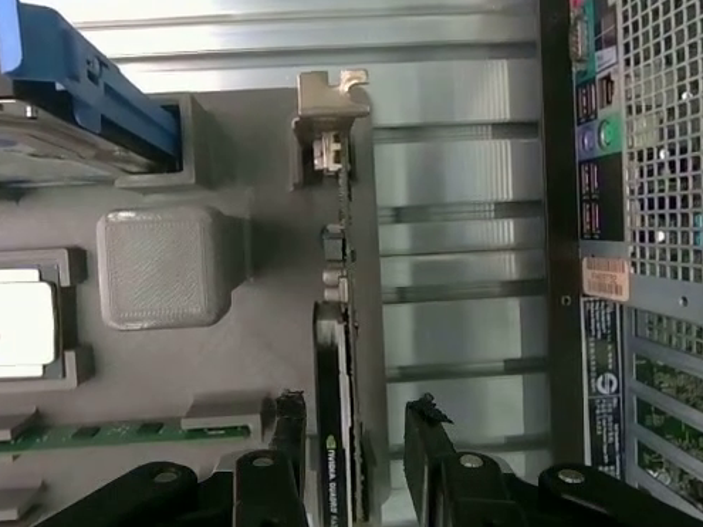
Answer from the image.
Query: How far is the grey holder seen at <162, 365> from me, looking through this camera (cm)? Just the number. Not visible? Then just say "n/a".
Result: 26.8
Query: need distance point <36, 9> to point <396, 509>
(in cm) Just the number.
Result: 26.5
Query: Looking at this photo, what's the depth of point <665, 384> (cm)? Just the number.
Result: 23.0
